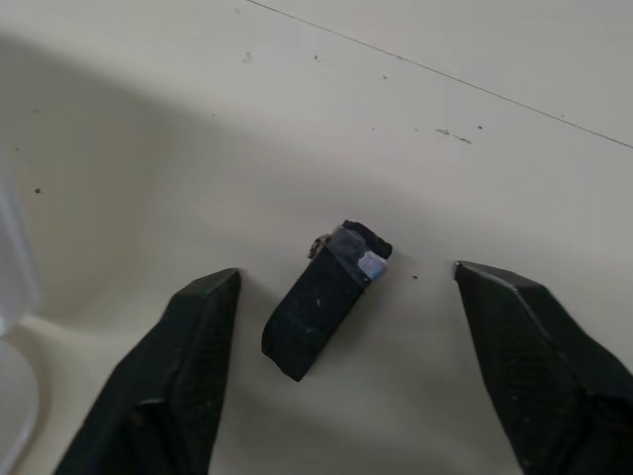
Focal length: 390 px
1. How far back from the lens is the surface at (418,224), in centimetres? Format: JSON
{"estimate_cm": 11.4}
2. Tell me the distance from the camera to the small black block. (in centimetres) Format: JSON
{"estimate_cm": 9.0}
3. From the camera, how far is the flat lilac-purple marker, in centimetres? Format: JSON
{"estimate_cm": null}
